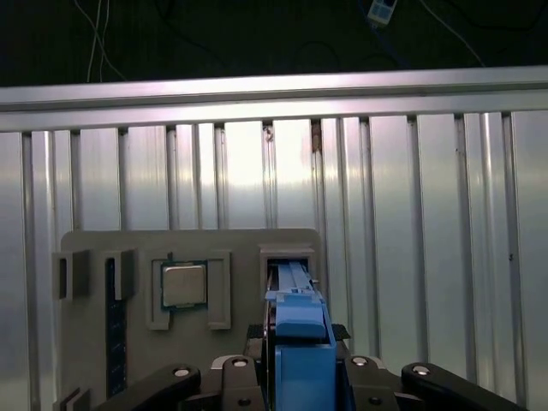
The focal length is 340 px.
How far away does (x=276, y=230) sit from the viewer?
0.894 ft

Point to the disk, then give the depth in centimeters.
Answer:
[298,295], 14.6 centimeters

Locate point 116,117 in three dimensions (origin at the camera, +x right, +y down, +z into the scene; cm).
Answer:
(-12.9, -7.6, 28.1)

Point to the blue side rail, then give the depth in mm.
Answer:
[301, 322], 124 mm

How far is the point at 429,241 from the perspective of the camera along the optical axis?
28.1cm

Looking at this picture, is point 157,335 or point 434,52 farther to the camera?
point 434,52

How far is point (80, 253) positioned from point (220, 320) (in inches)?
4.65

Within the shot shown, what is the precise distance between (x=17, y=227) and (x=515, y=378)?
43.2 cm

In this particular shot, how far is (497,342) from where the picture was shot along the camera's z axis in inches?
11.01

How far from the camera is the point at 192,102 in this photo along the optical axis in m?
0.287

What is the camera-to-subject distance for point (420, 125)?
28.3 cm

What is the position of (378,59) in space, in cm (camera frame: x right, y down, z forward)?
(35.4, -49.5, 111.6)

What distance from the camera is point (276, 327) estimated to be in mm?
123

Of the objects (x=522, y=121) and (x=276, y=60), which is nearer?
(x=522, y=121)

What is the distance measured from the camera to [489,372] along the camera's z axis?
27.9 centimetres

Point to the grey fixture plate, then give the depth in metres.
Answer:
[230,244], 0.269 metres

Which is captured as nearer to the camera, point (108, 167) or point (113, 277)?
point (113, 277)

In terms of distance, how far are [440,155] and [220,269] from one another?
0.204 meters

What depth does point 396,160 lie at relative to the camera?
0.282 metres

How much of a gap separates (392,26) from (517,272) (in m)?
1.083
